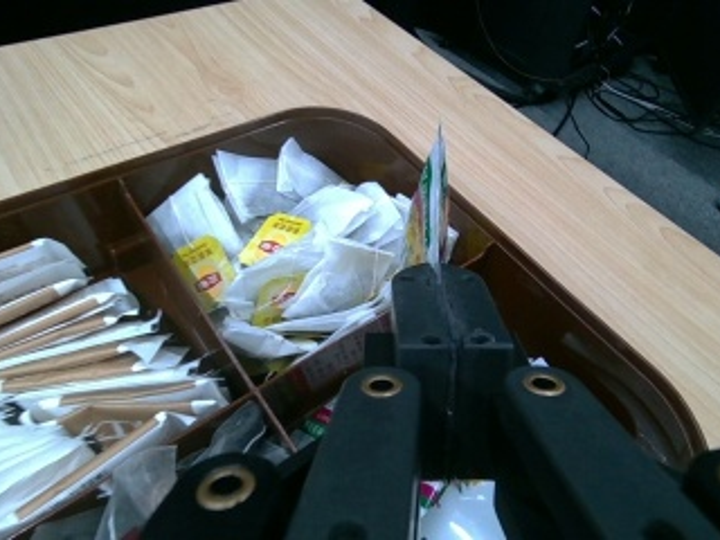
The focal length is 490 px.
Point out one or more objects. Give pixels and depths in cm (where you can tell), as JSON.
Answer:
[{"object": "brown tray", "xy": [527, 295], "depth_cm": 22.0}, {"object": "thin packet", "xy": [433, 203]}]

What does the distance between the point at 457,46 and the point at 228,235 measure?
1.462 m

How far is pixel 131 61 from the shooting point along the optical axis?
0.389 metres

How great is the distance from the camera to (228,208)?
0.842ft

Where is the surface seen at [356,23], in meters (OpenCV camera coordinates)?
(-0.003, -0.232, 0.459)

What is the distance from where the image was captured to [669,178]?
54.19 inches

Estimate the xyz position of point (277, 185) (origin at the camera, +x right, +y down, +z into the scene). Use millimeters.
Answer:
(-42, -44, 256)

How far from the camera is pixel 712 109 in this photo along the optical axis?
4.438ft

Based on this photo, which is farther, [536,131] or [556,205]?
[536,131]

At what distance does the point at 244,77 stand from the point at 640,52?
6.000 ft

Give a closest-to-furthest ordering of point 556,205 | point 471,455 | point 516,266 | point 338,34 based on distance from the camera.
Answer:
point 471,455, point 516,266, point 556,205, point 338,34

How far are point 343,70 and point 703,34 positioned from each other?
4.946 feet

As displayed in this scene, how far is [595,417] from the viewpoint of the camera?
62mm

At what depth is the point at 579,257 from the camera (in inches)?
11.90

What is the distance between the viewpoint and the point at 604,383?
203 mm

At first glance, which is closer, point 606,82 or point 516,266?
point 516,266

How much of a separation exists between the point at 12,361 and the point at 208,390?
0.080 meters

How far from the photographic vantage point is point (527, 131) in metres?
0.379
